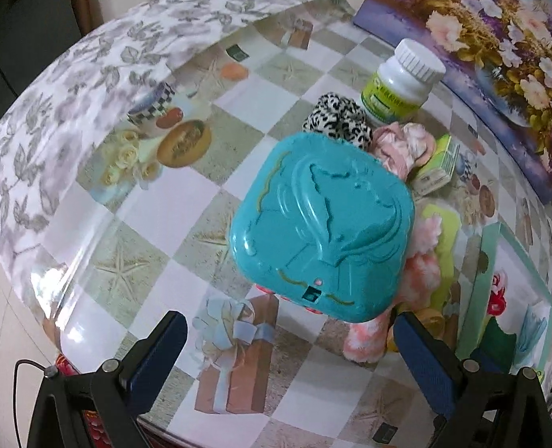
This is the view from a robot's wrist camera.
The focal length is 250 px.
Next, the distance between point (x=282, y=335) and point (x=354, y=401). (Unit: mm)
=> 87 millimetres
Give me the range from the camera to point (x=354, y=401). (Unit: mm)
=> 153 millimetres
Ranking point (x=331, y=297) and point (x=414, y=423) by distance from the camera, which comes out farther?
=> point (x=414, y=423)
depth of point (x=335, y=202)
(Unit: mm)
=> 103 millimetres
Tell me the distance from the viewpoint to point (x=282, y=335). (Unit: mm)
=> 165 millimetres
